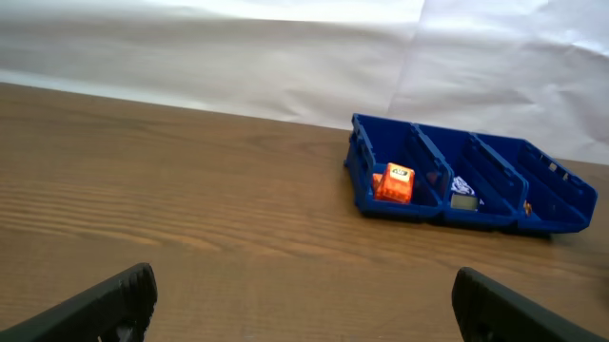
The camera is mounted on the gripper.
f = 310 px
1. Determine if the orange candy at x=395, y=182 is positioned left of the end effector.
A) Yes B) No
B
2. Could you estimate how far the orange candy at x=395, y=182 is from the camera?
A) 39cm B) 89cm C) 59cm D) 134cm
A
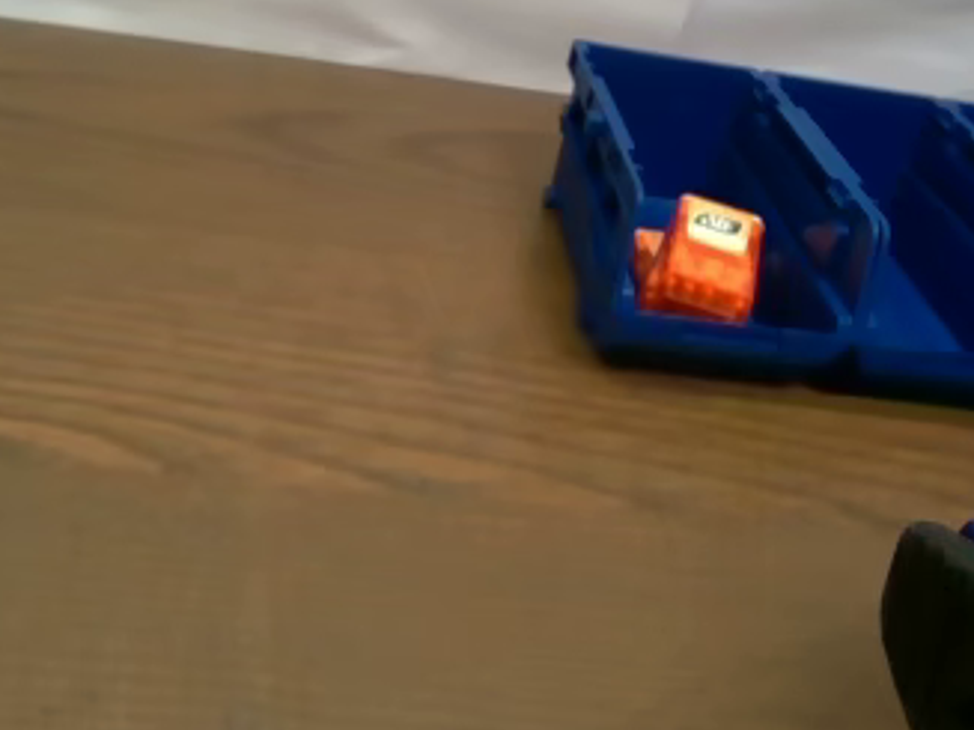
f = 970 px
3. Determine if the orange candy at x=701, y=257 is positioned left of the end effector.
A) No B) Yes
A
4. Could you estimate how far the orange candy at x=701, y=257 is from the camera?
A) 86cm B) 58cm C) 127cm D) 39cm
D
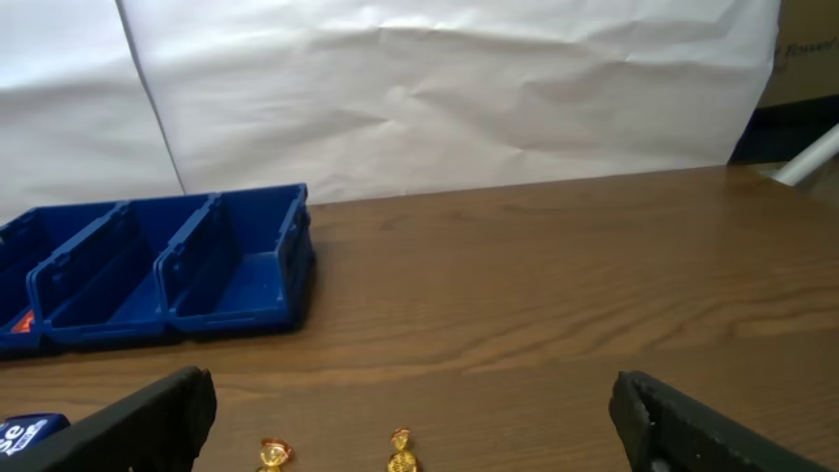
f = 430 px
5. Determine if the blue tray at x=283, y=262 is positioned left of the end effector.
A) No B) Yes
B
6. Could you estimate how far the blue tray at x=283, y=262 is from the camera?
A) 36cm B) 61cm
A
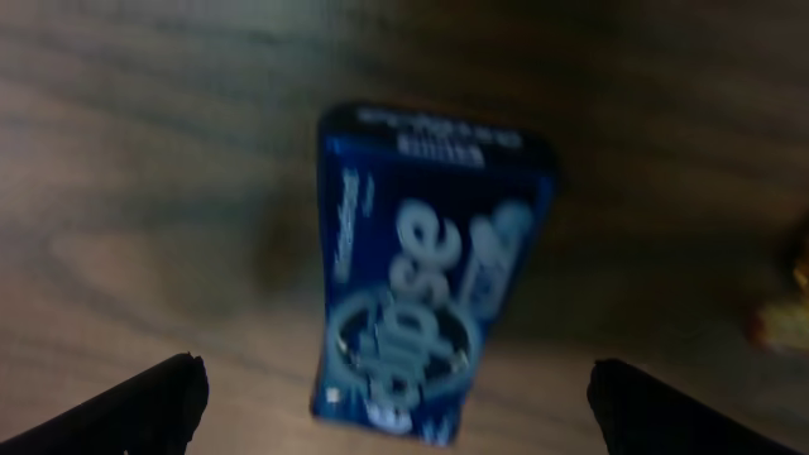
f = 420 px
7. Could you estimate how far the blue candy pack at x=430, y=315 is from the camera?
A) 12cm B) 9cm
B
